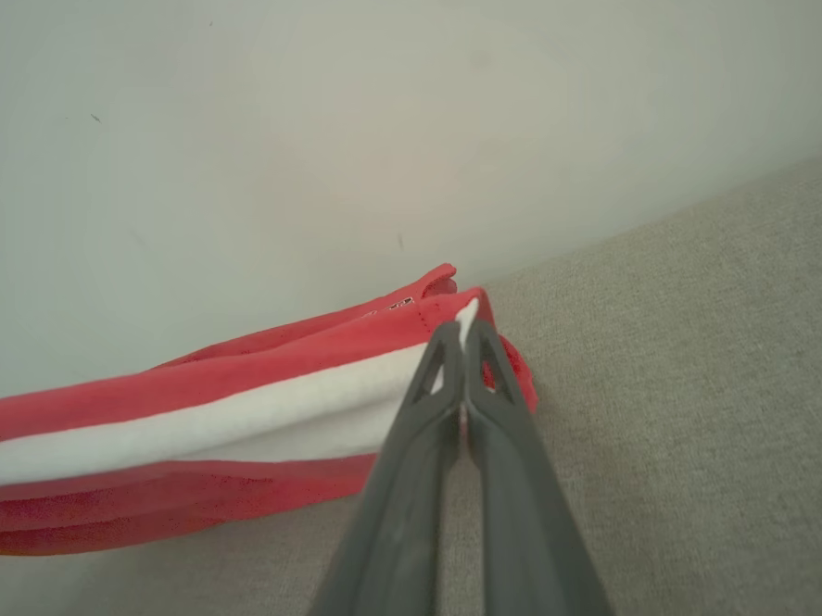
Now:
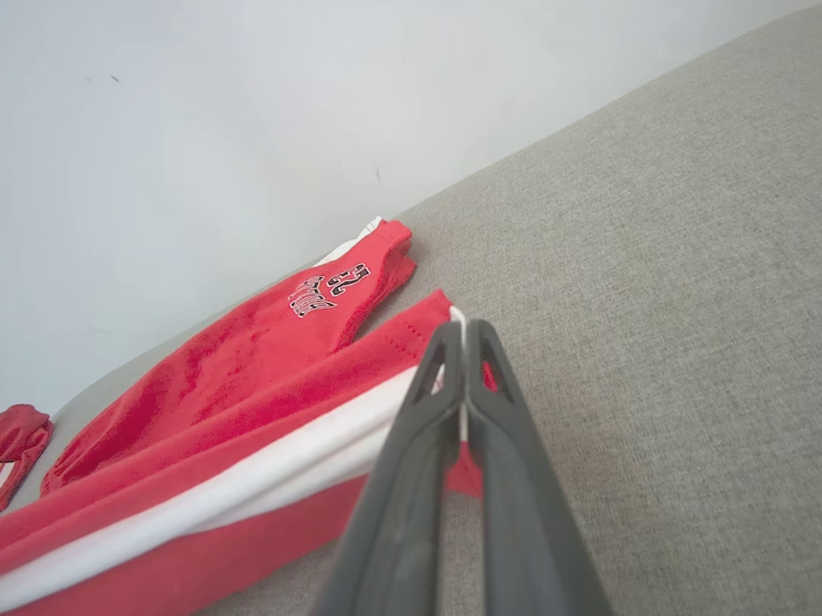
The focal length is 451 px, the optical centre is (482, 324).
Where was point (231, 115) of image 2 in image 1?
[242, 185]
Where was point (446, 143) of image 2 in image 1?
[491, 227]
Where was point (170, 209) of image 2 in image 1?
[174, 280]
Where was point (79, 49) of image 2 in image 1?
[74, 106]
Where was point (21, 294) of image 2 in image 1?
[18, 351]
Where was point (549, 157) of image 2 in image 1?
[640, 302]
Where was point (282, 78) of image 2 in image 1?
[302, 148]
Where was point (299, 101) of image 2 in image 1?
[321, 174]
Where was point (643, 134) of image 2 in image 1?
[799, 306]
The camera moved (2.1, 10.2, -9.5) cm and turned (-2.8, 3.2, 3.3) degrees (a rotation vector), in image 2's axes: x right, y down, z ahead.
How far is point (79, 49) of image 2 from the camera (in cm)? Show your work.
Match in image 1: (74, 106)
Lens distortion: too large to triangulate
Depth ≈ 48.1 cm
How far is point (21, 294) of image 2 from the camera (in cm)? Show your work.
Match in image 1: (18, 351)
Lens distortion: too large to triangulate
Depth ≈ 70.7 cm
